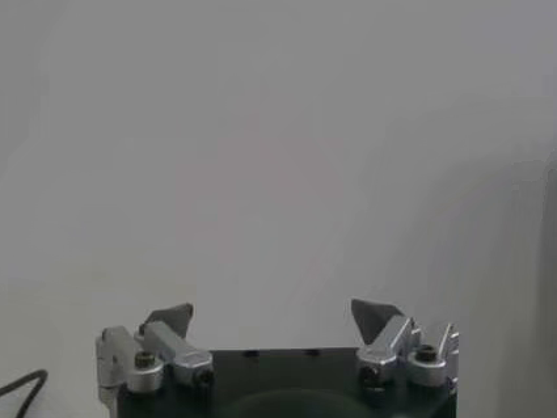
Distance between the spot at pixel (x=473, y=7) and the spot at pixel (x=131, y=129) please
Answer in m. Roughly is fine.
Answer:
roughly 0.50 m
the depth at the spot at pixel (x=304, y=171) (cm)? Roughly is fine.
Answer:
roughly 56 cm
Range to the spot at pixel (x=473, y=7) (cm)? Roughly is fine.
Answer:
roughly 63 cm
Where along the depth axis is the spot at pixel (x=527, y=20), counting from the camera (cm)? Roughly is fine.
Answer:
roughly 64 cm
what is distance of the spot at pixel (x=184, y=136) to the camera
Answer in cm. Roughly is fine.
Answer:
roughly 53 cm
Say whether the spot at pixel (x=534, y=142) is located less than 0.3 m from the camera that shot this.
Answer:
no
